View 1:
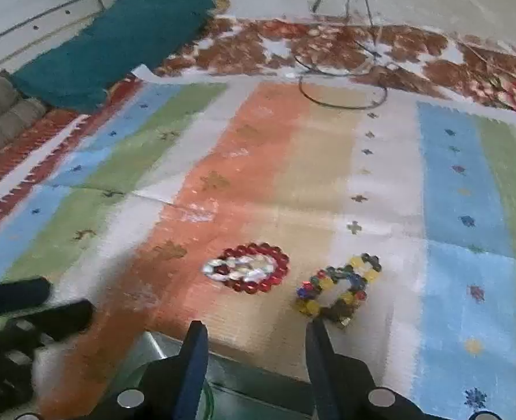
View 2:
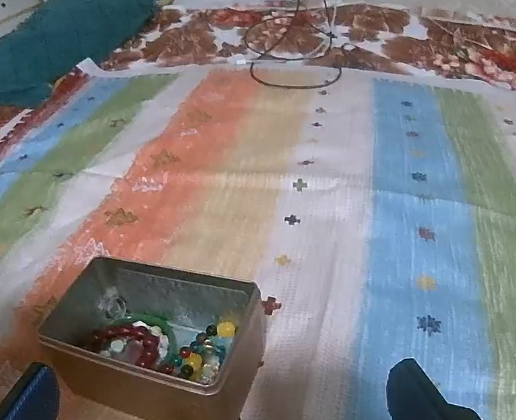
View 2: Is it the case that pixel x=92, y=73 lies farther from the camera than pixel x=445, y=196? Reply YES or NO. YES.
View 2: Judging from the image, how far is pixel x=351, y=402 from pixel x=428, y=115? About 510 mm.
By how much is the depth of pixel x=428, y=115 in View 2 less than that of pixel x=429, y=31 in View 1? 169 mm.
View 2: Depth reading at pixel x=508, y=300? About 337 mm.
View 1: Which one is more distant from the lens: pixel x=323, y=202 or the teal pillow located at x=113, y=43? The teal pillow located at x=113, y=43.
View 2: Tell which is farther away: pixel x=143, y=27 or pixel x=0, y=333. Pixel x=143, y=27.
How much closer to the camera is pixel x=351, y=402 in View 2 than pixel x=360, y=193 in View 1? 164 mm.
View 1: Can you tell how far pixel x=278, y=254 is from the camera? About 373 mm.
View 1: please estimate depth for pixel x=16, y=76 About 772 mm.
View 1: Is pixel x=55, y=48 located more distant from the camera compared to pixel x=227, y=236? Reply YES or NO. YES.
